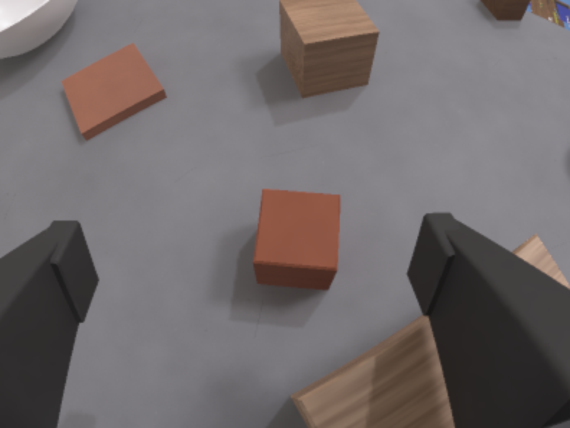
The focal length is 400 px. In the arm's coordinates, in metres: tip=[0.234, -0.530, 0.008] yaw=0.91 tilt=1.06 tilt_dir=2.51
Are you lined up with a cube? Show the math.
Cube: at (297, 239)
Going straight down, the gripper lands at: (265, 315)
Gap right in the picture ≈ 0.014 m
Gap up in the picture ≈ 0.024 m
Picture right, in the arm's axes = (cos(yaw), sin(yaw)) = (cos(0.91), sin(0.91)) = (0.614, 0.790)
Picture up, in the arm's axes = (-sin(yaw), cos(yaw)) = (-0.790, 0.614)
Move = gap right × picture right + gap up × picture up = 0.014 × (0.614, 0.790) + 0.024 × (-0.790, 0.614) = (-0.010, 0.026) m
New position = tip + move = (0.234, -0.530) + (-0.010, 0.026) = (0.224, -0.504) m
Distance to move = √((-0.010)² + 0.026²) = 0.028 m
Lined up (within 0.02 m)? 0.028 ≥ 0.02, so no
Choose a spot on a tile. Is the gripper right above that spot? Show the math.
Tile: at (111, 91)
Going straight down, the gripper lands at: (265, 315)
Gap right in the picture ≈ -0.089 m
Gap up in the picture ≈ 0.134 m
Picture right, in the arm's axes = (cos(yaw), sin(yaw)) = (cos(0.91), sin(0.91)) = (0.614, 0.790)
Picture up, in the arm's axes = (-sin(yaw), cos(yaw)) = (-0.790, 0.614)
Move = gap right × picture right + gap up × picture up = -0.089 × (0.614, 0.790) + 0.134 × (-0.790, 0.614) = (-0.161, 0.012) m
New position = tip + move = (0.234, -0.530) + (-0.161, 0.012) = (0.073, -0.518) m
Distance to move = √((-0.161)² + 0.012²) = 0.161 m
Lined up (within 0.02 m)? 0.161 ≥ 0.02, so no
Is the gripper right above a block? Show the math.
Block: at (327, 42)
Going straight down, the gripper lands at: (265, 315)
Gap right in the picture ≈ 0.038 m
Gap up in the picture ≈ 0.125 m
Picture right, in the arm's axes = (cos(yaw), sin(yaw)) = (cos(0.91), sin(0.91)) = (0.614, 0.790)
Picture up, in the arm's axes = (-sin(yaw), cos(yaw)) = (-0.790, 0.614)
Move = gap right × picture right + gap up × picture up = 0.038 × (0.614, 0.790) + 0.125 × (-0.790, 0.614) = (-0.075, 0.107) m
New position = tip + move = (0.234, -0.530) + (-0.075, 0.107) = (0.159, -0.423) m
Distance to move = √((-0.075)² + 0.107²) = 0.131 m
Lined up (within 0.02 m)? 0.131 ≥ 0.02, so no
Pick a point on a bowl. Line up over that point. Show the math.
Bowl: at (15, 2)
Going straight down, the gripper lands at: (265, 315)
Gap right in the picture ≈ -0.213 m
Gap up in the picture ≈ 0.265 m
Picture right, in the arm's axes = (cos(yaw), sin(yaw)) = (cos(0.91), sin(0.91)) = (0.614, 0.790)
Picture up, in the arm's axes = (-sin(yaw), cos(yaw)) = (-0.790, 0.614)
Move = gap right × picture right + gap up × picture up = -0.213 × (0.614, 0.790) + 0.265 × (-0.790, 0.614) = (-0.340, -0.006) m
New position = tip + move = (0.234, -0.530) + (-0.340, -0.006) = (-0.106, -0.536) m
Distance to move = √((-0.340)² + (-0.006)²) = 0.340 m
Lined up before the move (within 0.02 m)? 0.340 ≥ 0.02, so no
